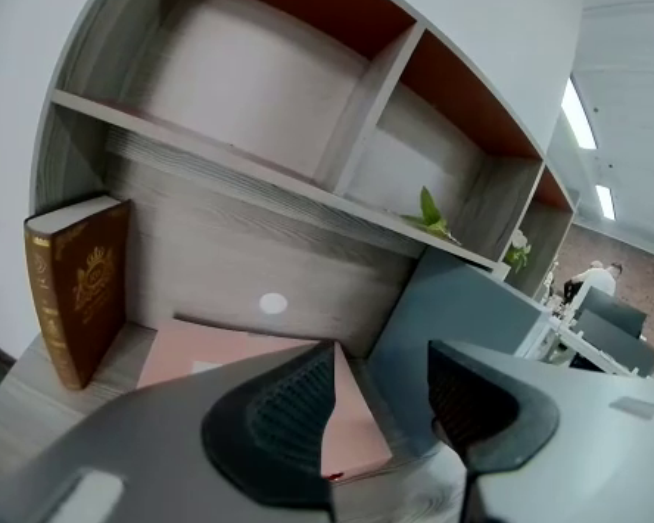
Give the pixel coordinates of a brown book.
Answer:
(78,286)

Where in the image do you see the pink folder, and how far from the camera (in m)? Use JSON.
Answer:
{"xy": [221, 351], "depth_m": 0.334}

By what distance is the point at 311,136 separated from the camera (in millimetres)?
292

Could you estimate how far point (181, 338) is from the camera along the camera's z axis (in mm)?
323

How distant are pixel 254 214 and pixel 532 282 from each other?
63.4 cm

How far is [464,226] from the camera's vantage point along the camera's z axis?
1.255 feet

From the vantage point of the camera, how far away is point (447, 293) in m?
0.329

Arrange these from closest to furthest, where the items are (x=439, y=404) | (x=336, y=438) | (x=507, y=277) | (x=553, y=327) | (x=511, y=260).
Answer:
(x=439, y=404) → (x=336, y=438) → (x=511, y=260) → (x=507, y=277) → (x=553, y=327)

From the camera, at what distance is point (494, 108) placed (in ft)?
0.660

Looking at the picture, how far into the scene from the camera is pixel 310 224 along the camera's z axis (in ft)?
1.154

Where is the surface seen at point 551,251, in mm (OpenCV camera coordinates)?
(539, -12, 369)

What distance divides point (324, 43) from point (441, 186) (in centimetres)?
31.2

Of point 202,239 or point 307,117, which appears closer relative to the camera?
point 307,117

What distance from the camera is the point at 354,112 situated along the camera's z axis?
0.221 metres

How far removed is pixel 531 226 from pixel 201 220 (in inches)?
28.81

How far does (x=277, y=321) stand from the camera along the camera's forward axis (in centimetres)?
42.3

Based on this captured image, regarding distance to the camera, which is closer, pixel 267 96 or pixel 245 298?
pixel 267 96

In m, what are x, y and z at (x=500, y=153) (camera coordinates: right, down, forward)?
(0.327, -0.207, 0.312)

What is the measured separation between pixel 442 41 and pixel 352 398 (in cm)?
52.4
